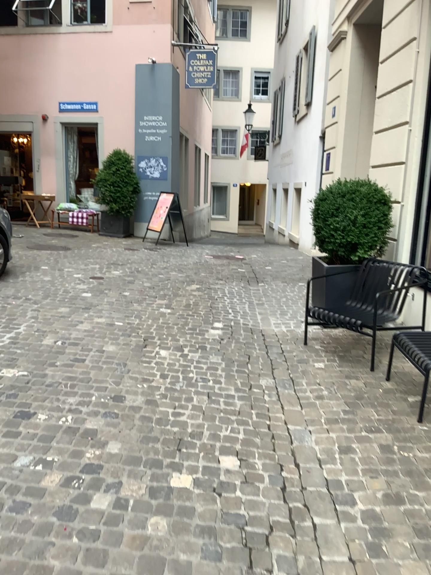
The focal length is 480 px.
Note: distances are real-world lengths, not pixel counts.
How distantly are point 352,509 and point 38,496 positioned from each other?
1.41 m

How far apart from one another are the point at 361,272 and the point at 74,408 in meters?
2.96

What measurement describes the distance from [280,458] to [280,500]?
1.15 ft

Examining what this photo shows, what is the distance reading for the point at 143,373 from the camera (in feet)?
11.3

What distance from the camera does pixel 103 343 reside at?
3867mm

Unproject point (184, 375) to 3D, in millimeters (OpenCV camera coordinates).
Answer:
(-221, 679, 3480)

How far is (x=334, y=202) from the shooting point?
4.52 meters

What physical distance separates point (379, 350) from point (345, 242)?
1063mm

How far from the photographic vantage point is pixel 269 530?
6.74ft

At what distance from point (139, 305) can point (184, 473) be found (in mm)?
2744

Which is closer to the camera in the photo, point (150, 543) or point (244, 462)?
point (150, 543)

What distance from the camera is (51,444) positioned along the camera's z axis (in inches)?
97.1

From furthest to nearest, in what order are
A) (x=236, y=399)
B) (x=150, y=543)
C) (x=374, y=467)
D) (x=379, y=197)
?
1. (x=379, y=197)
2. (x=236, y=399)
3. (x=374, y=467)
4. (x=150, y=543)

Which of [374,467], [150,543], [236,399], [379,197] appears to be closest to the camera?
[150,543]

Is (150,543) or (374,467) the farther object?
(374,467)

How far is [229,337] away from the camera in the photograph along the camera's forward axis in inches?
170

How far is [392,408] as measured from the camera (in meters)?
3.09

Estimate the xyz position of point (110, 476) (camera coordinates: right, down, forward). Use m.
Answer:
(-0.49, 0.92, 2.27)

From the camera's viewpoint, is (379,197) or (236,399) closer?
(236,399)

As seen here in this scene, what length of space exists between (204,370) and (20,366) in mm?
1299

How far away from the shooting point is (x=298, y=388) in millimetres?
3402

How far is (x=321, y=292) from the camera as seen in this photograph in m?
4.55

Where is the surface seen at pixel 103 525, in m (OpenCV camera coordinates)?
(-0.46, 1.00, 1.97)
